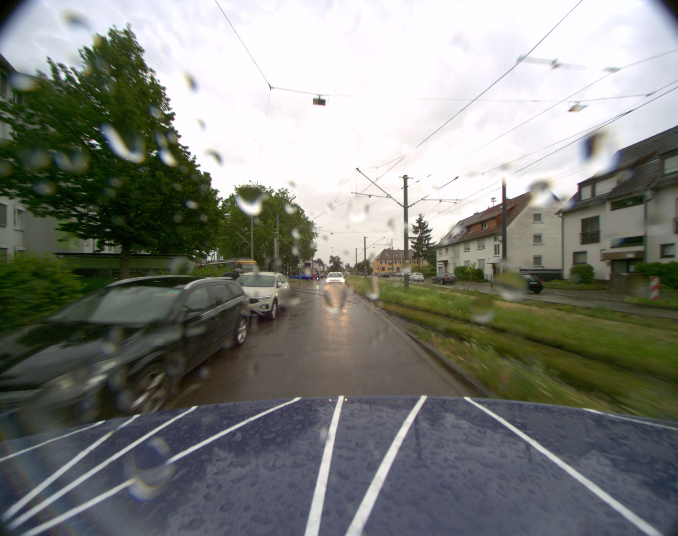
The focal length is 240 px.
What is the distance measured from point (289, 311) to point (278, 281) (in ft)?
5.38

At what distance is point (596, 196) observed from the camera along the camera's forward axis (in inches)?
789

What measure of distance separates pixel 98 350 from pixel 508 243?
119ft

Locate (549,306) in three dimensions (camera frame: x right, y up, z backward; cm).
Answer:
(888, -162, -1017)

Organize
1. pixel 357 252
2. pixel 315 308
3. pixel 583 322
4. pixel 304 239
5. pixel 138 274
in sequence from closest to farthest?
pixel 583 322 < pixel 315 308 < pixel 138 274 < pixel 304 239 < pixel 357 252

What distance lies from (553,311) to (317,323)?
9.21 meters

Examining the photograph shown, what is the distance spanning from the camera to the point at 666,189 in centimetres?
1540

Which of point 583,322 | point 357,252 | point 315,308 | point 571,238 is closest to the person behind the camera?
point 583,322

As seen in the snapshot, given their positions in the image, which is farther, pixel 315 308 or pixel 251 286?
pixel 315 308

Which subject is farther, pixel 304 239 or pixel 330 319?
pixel 304 239

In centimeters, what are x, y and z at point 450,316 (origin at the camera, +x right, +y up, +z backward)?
(369, -160, -802)

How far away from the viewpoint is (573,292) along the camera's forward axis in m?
17.3

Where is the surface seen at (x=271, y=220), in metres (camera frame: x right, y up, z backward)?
(-10.01, 6.98, -36.33)

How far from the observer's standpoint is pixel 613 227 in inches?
707

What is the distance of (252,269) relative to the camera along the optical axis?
31093 mm

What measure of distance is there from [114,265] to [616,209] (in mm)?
31730

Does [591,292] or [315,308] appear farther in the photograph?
[591,292]

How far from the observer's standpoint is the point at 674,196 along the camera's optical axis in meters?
15.0

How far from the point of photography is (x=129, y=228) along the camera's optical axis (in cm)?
1058

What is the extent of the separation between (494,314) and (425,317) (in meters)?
2.38

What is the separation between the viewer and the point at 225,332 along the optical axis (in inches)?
171

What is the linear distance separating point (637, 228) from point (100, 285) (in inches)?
1255

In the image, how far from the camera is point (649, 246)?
15.8 metres
